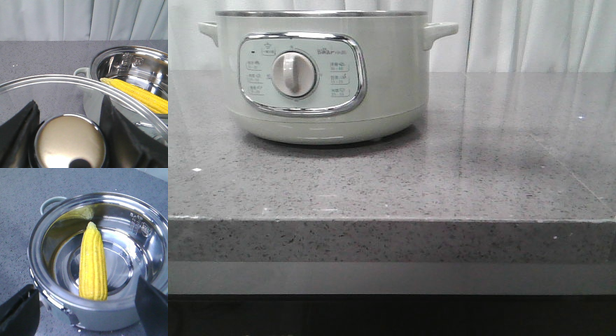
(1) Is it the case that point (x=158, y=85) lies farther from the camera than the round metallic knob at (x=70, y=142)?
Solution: yep
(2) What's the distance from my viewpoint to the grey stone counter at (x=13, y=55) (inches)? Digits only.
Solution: 24.7
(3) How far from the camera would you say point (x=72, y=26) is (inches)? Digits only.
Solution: 27.6
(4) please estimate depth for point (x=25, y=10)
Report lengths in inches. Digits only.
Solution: 24.9
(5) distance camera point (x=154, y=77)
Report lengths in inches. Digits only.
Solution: 18.7
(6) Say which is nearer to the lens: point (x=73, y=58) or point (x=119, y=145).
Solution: point (x=119, y=145)
